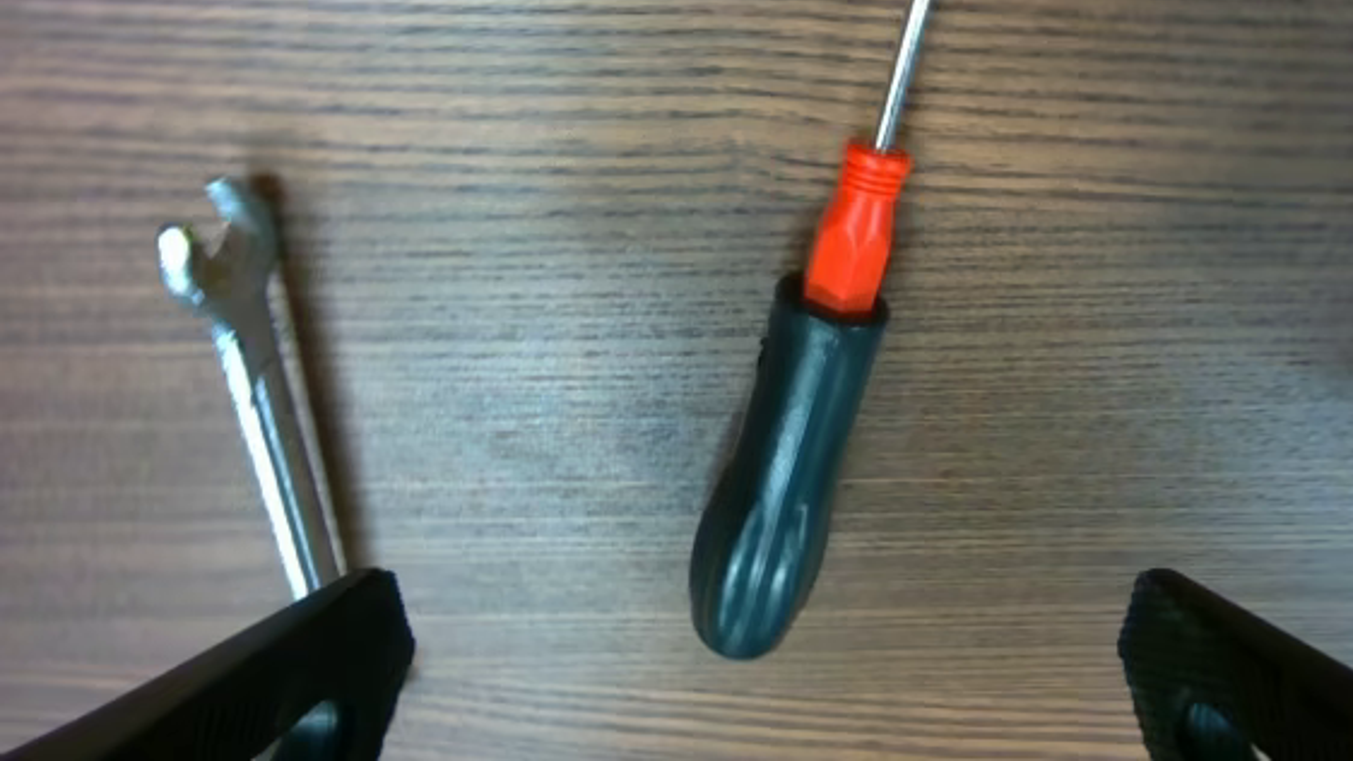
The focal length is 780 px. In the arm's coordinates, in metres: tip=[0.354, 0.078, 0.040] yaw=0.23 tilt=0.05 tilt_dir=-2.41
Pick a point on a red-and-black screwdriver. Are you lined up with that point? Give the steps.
Red-and-black screwdriver: pixel (761, 533)
Where the gripper would land: (776, 439)
Offset right in the image ~ -0.002 m
Offset up in the image ~ -0.018 m
Image right, in the arm's axes = (cos(yaw), sin(yaw)) = (cos(0.23), sin(0.23)) = (0.974, 0.228)
Image up, in the arm's axes = (-sin(yaw), cos(yaw)) = (-0.228, 0.974)
Move = offset right * image right + offset up * image up = -0.002 * (0.974, 0.228) + (-0.018) * (-0.228, 0.974) = (0.002, -0.018) m
New position = tip + move = (0.354, 0.078) + (0.002, -0.018) = (0.356, 0.060) m
Length of the move = sqrt(0.002**2 + (-0.018)**2) = 0.018 m
Lined up (within 0.02 m)? 0.018 < 0.02, so yes
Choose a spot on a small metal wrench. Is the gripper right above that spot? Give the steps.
Small metal wrench: pixel (217, 282)
Where the gripper would land: (776, 439)
Offset right in the image ~ -0.083 m
Offset up in the image ~ 0.026 m
Image right, in the arm's axes = (cos(yaw), sin(yaw)) = (cos(0.23), sin(0.23)) = (0.974, 0.228)
Image up, in the arm's axes = (-sin(yaw), cos(yaw)) = (-0.228, 0.974)
Move = offset right * image right + offset up * image up = -0.083 * (0.974, 0.228) + 0.026 * (-0.228, 0.974) = (-0.087, 0.006) m
New position = tip + move = (0.354, 0.078) + (-0.087, 0.006) = (0.267, 0.084) m
Length of the move = sqrt((-0.087)**2 + 0.006**2) = 0.087 m
Lined up (within 0.02 m)? 0.087 >= 0.02, so no
